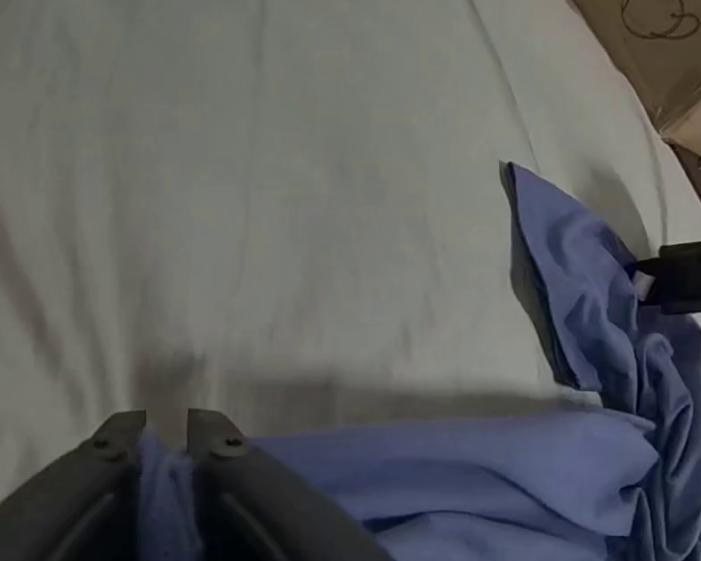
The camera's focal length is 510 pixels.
- the spot at pixel (249, 519) depth value: 0.08 m
- the spot at pixel (595, 369) z distance from camera: 0.31 m
- the spot at pixel (537, 138) distance from viewpoint: 0.39 m
- the spot at pixel (171, 122) camera range: 0.21 m
- greater camera distance (the spot at pixel (9, 441), the spot at pixel (68, 64)): the spot at pixel (68, 64)
- distance the spot at pixel (171, 122) to the spot at pixel (9, 441): 0.15 m
- point-to-point distance the spot at pixel (595, 369)–the spot at pixel (537, 138): 0.19 m
